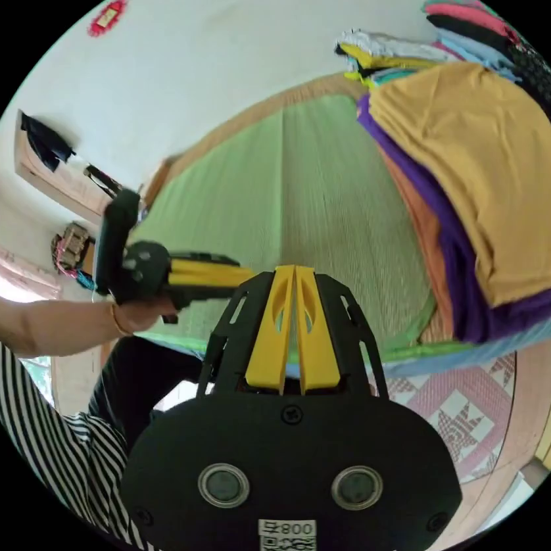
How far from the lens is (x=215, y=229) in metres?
0.43

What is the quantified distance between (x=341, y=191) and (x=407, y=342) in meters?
0.25

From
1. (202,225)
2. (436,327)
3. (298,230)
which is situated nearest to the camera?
(436,327)

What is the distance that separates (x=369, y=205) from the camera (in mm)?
247

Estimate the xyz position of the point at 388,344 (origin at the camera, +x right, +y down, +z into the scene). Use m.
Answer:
(0.126, 0.078, 0.175)

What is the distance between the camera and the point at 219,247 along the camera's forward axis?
39.5 centimetres

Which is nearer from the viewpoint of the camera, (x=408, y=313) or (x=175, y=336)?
(x=408, y=313)

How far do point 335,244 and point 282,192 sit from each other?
0.573 ft

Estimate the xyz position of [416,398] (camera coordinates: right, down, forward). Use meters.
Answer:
(0.531, 0.482, 0.485)

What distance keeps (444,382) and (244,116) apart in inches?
56.36

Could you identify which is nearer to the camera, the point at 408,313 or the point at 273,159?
the point at 408,313

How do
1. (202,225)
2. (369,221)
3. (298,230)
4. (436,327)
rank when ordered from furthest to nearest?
(202,225)
(298,230)
(369,221)
(436,327)

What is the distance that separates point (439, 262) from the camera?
152mm

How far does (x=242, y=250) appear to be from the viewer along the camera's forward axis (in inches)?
13.96

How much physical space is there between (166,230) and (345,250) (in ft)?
2.12

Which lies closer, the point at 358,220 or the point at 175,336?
the point at 358,220

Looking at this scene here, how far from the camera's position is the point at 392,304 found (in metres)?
0.19

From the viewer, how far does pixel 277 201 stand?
35.5 centimetres

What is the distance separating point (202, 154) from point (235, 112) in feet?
1.03

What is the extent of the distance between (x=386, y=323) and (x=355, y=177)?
246 mm

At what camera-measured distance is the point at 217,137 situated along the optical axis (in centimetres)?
74.9

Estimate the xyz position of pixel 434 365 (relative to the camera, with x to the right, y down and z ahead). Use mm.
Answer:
(189, 111, 155)

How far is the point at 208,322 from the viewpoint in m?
0.33
